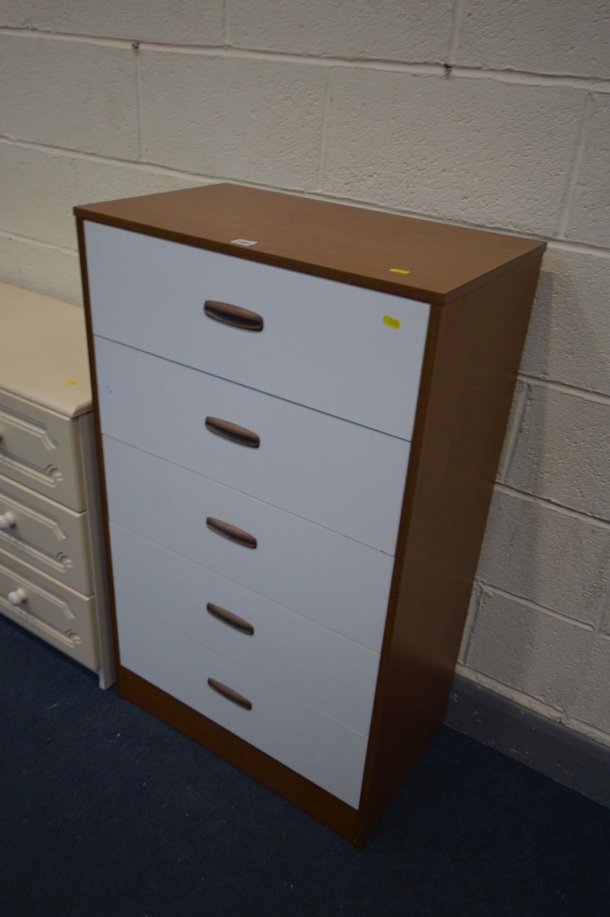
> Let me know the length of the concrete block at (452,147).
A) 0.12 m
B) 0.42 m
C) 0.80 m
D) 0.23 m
B
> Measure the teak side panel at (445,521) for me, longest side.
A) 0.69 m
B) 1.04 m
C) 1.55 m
B
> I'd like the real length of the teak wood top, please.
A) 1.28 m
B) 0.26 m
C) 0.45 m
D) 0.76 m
D
